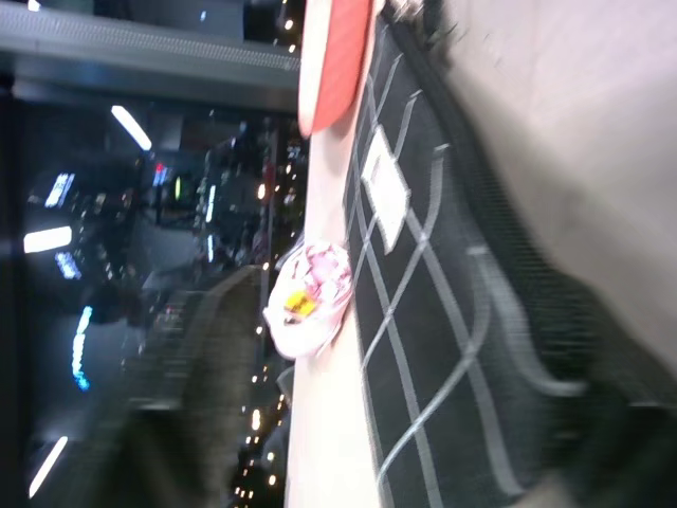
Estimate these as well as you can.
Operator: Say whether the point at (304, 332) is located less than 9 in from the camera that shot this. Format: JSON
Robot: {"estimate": false}
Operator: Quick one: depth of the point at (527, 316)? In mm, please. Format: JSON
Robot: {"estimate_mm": 69}
